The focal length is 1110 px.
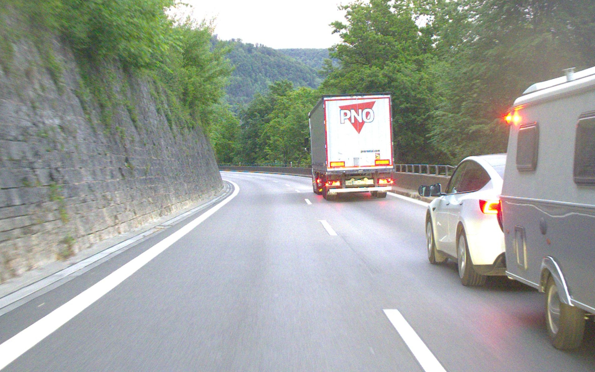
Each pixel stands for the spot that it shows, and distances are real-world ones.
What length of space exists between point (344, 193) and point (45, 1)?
2297 centimetres

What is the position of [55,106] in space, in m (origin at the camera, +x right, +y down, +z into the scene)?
(-4.50, -1.47, 20.64)

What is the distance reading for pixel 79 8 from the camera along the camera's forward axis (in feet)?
77.8

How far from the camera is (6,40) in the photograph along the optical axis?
716 inches

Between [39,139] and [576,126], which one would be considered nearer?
[576,126]

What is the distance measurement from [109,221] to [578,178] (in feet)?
51.5

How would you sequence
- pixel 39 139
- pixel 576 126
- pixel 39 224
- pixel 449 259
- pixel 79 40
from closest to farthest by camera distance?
1. pixel 576 126
2. pixel 449 259
3. pixel 39 224
4. pixel 39 139
5. pixel 79 40

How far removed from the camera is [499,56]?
62.9 meters

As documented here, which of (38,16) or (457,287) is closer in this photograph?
(457,287)

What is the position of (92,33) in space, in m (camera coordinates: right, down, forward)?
(-4.55, -3.36, 24.73)

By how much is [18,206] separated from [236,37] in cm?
4512

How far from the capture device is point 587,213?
7.95 meters

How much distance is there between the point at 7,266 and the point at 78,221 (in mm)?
4795

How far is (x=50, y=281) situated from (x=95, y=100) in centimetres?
1023

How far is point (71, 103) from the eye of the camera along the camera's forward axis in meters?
22.4

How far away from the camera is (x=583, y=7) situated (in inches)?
2602

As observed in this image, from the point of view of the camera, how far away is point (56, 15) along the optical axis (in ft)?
71.2

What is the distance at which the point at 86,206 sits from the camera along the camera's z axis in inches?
817

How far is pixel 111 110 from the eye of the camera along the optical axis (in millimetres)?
27393

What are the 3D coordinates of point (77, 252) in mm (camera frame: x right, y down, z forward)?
(-3639, 1091, 18426)

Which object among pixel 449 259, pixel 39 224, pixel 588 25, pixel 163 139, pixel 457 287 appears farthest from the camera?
pixel 588 25

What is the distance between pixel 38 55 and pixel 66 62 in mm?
2744
